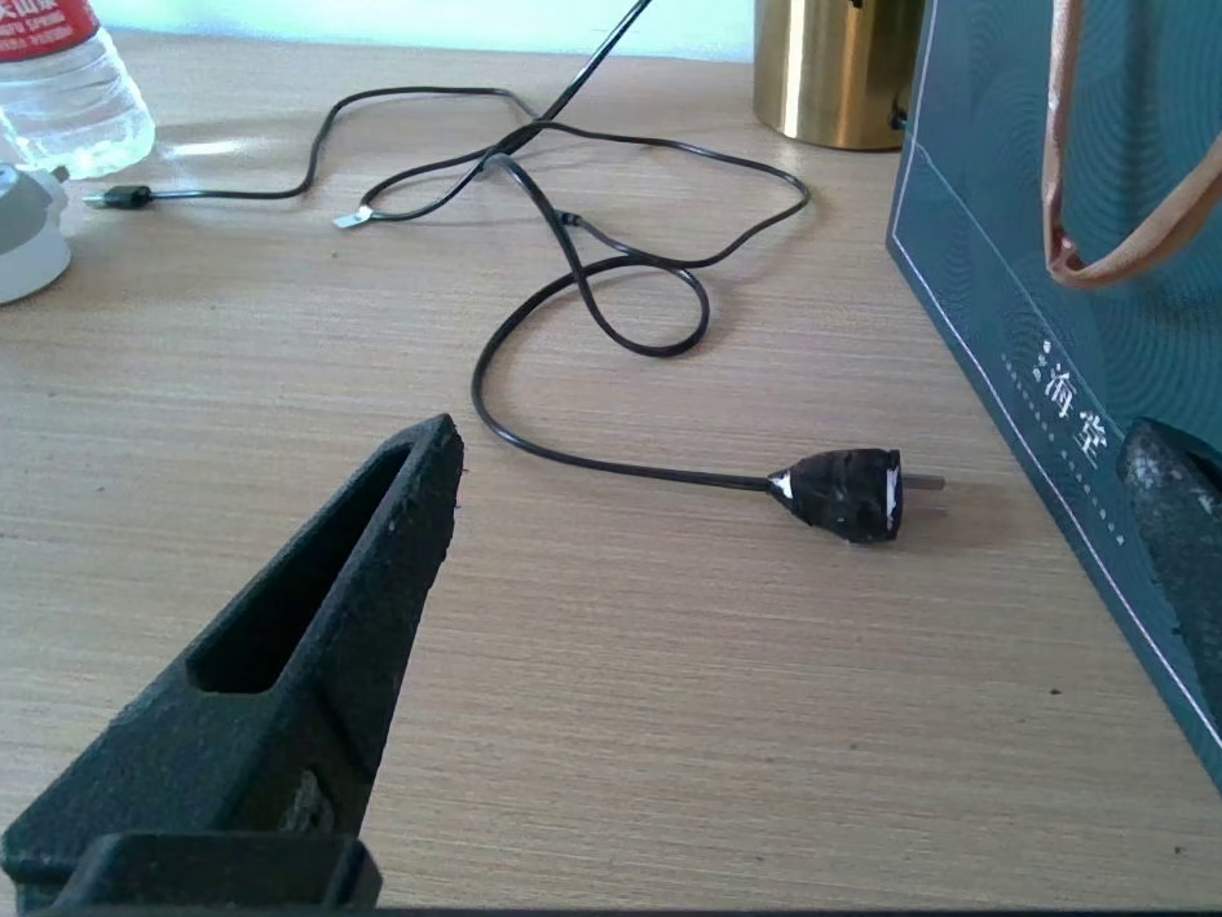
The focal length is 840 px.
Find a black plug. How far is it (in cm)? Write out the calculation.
Position in the image: (841, 489)
Opposite edges: (856, 449), (856, 542)
Span in the image = 542 - 449 = 93 px
True span ≈ 3.2 cm
Depth = focal length · true span / span in the image = 840 · 3.2 / 93 = 28.9 cm
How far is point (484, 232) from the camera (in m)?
0.42
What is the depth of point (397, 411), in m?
0.33
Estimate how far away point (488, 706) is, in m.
0.24
